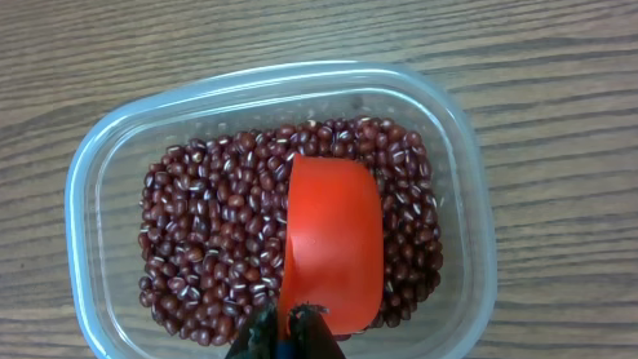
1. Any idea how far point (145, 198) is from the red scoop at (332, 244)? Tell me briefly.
Just about 11.2 cm.
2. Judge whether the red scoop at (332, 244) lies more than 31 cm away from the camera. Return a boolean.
false
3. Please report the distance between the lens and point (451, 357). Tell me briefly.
Estimated at 14.4 cm.
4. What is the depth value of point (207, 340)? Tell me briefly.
Roughly 17.4 cm.
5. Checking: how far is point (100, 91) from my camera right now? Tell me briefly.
24.2 cm.
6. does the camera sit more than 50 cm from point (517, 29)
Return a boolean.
false
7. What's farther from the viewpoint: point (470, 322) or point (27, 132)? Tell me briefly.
Point (27, 132) is farther.
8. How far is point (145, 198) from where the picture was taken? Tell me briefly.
Roughly 19.5 cm from the viewpoint.
